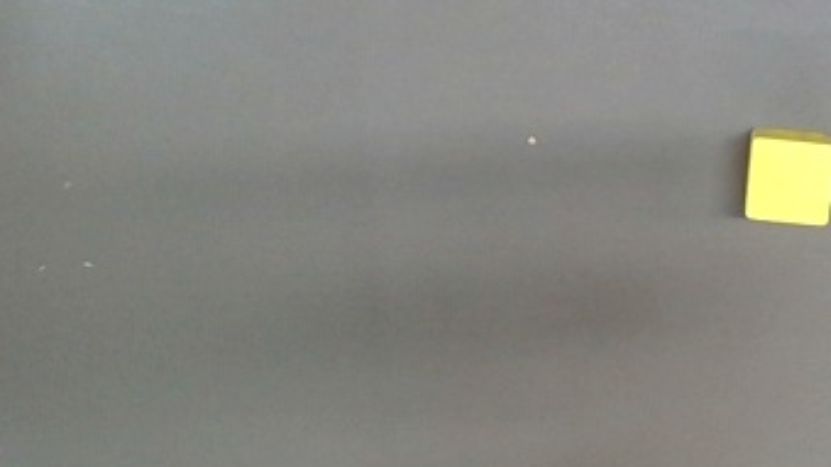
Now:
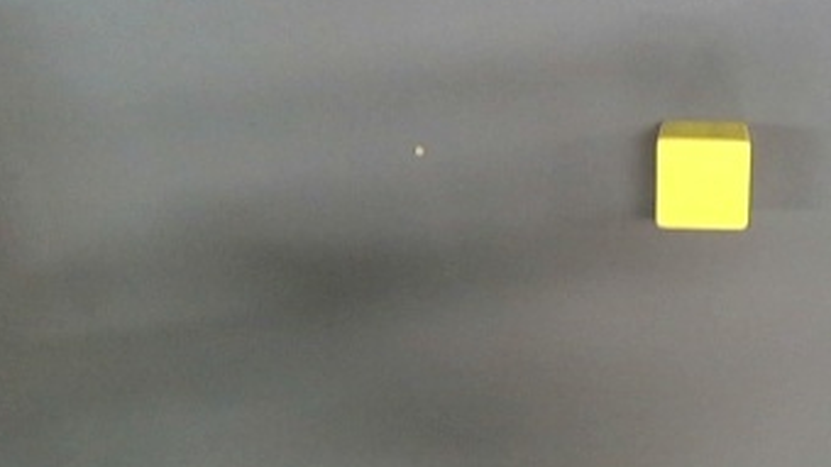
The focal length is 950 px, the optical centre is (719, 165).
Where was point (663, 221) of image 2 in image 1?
[751, 214]
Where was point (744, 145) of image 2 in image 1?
[830, 148]
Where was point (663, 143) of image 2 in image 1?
[757, 142]
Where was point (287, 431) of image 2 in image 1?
[381, 395]
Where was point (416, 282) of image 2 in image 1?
[516, 261]
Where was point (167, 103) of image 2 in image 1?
[312, 83]
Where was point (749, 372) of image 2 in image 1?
[813, 369]
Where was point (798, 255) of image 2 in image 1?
out of view
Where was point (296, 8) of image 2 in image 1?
[437, 5]
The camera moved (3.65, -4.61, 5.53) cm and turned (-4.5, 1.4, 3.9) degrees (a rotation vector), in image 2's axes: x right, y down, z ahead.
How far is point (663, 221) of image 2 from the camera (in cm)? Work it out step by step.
Same point in image 1: (751, 214)
Lens distortion: small
With the camera's turn undone = (751, 214) rotated by (4.5, -1.4, -3.9) degrees = (728, 138)
Disparity in y = 138 - 221 = -83 px
Pixels from centre = 138 - 165 = -27 px
Depth = (focal length * move down - pixels from centre * move ahead) / disparity = (950 * (-4.61) - (-27) * 5.53) / (-83) = (-4379.5 - (-149.31)) / (-83) = -4230.19 / (-83) = 51.0 cm
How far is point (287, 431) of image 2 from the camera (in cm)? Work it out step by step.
Same point in image 1: (381, 395)
Lens distortion: small
With the camera's turn undone = (381, 395) rotated by (4.5, -1.4, -3.9) degrees = (374, 342)
Disparity in y = 342 - 431 = -89 px
Pixels from centre = 342 - 165 = 177 px
Depth = (focal length * move down - pixels from centre * move ahead) / disparity = (950 * (-4.61) - 177 * 5.53) / (-89) = (-4379.5 - 978.81) / (-89) = -5358.31 / (-89) = 60.2 cm
